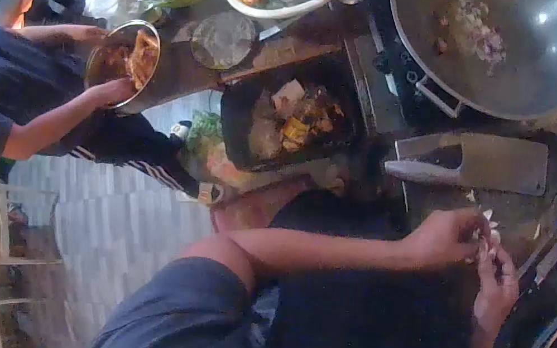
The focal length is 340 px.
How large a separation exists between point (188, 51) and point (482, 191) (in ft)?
2.49

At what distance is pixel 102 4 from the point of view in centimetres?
80.1

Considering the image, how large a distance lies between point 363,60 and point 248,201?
3.076ft

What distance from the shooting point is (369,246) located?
398 millimetres

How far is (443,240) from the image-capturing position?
1.267 feet

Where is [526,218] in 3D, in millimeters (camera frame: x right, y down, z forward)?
(405, 79, 449)

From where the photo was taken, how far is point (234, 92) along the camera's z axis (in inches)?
45.89

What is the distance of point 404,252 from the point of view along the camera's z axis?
38.8cm

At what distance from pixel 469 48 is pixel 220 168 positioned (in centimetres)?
107.4

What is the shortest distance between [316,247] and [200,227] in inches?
47.32

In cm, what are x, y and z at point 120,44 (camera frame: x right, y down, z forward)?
(-44.9, -37.3, 86.2)

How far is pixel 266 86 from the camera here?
3.786ft

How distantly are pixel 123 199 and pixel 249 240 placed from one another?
143.3 cm

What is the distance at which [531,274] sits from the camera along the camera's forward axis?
42.2cm

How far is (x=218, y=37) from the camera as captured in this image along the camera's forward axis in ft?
2.75

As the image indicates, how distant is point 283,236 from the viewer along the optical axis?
1.356 feet

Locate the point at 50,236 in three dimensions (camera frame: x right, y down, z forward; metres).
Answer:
(-1.362, 0.406, 1.722)
